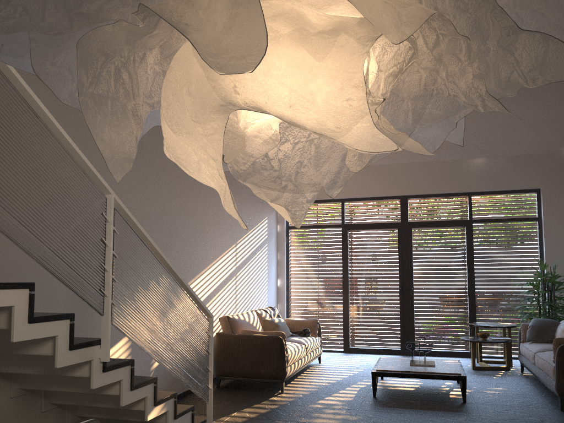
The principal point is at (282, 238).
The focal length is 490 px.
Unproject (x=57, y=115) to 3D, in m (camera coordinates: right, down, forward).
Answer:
(-1.78, -0.97, 3.85)

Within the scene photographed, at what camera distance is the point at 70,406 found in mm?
3883

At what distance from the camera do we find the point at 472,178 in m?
8.62

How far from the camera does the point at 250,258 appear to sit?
8.03 meters

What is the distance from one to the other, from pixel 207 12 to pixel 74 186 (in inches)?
90.5

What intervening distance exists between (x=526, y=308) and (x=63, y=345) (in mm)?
7026

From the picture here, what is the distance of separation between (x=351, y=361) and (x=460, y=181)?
3709 millimetres

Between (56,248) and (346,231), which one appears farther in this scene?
(346,231)

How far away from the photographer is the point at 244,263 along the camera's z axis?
778 cm

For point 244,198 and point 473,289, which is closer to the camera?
point 244,198

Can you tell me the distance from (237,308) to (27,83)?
4570 mm

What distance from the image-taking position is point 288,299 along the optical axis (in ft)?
31.2

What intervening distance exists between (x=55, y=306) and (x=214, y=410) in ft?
6.99

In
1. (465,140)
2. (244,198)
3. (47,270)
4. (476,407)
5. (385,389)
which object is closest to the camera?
(47,270)

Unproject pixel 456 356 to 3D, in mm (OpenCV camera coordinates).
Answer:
(3069, 2076, 8560)

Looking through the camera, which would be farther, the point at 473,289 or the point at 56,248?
the point at 473,289

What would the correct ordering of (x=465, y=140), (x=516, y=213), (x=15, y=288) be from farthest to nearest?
(x=516, y=213) → (x=465, y=140) → (x=15, y=288)

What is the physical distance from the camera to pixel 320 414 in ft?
16.3

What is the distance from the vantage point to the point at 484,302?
857 cm

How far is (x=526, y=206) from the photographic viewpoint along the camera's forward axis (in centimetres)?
850

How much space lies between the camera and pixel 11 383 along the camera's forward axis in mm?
3349

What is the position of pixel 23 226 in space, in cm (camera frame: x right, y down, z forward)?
(-122, -6, 230)

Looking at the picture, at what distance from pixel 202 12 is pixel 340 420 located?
4677mm
